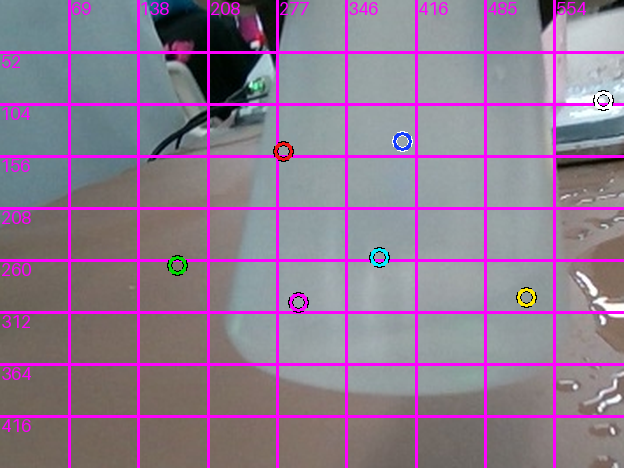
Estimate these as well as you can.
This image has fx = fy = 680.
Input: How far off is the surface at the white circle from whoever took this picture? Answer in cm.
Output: 55.8
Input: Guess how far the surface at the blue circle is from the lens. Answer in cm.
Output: 11.7
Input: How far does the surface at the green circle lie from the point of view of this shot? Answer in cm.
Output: 56.4
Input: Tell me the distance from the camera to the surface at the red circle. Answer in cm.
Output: 13.1
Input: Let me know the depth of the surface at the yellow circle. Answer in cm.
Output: 11.8
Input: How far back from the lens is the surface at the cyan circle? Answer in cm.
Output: 11.7
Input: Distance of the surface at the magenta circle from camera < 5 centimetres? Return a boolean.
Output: false
